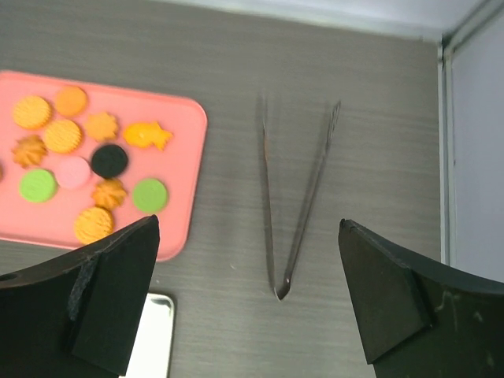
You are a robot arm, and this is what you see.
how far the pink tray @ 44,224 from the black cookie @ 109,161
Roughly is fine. around 4 inches
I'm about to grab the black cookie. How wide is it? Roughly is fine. around 2 inches
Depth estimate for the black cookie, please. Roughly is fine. around 16 inches
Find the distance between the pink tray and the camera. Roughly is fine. around 15 inches
